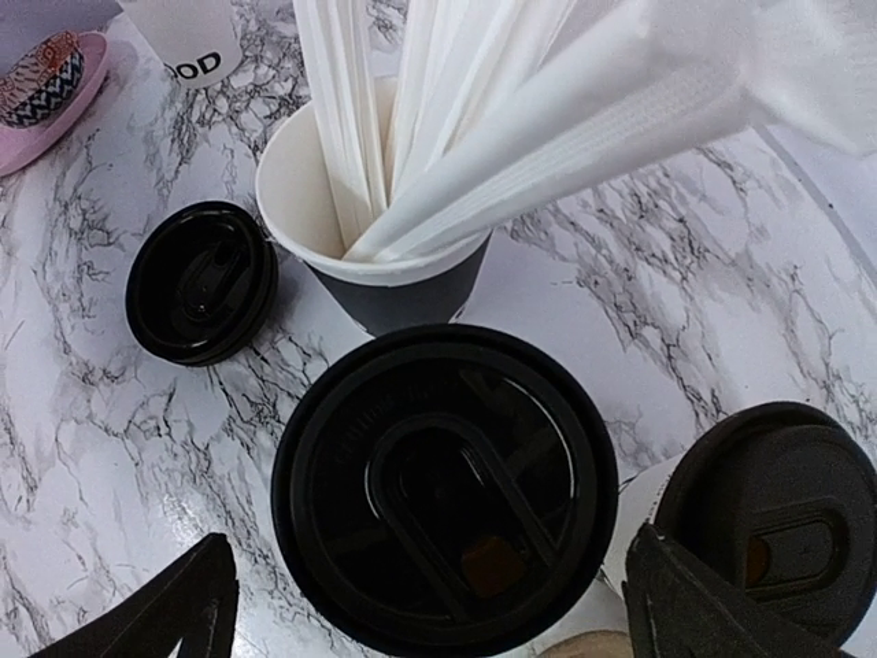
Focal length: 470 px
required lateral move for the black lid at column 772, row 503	right
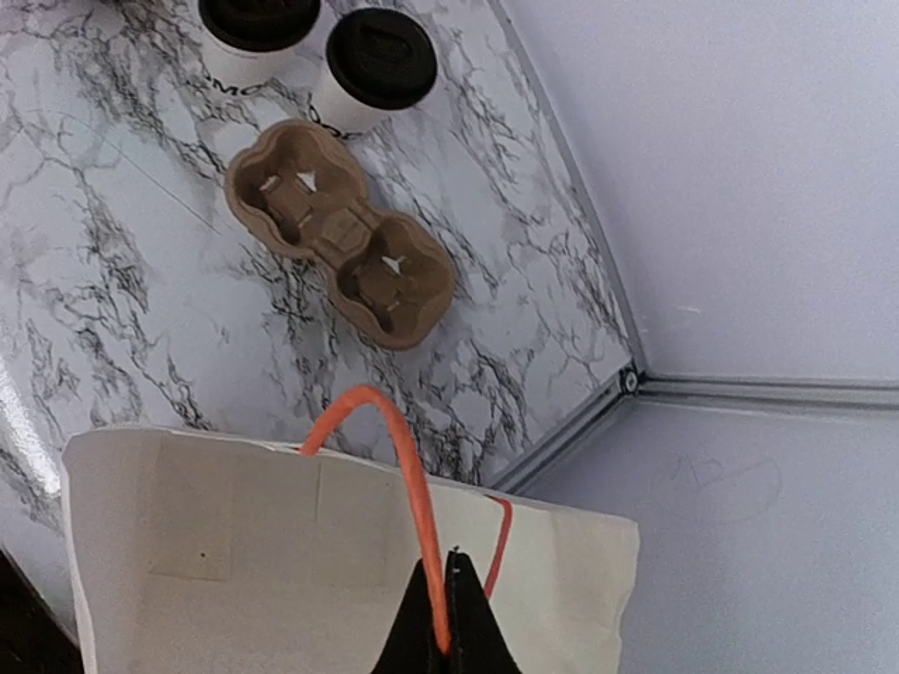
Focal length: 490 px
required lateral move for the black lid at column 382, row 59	left
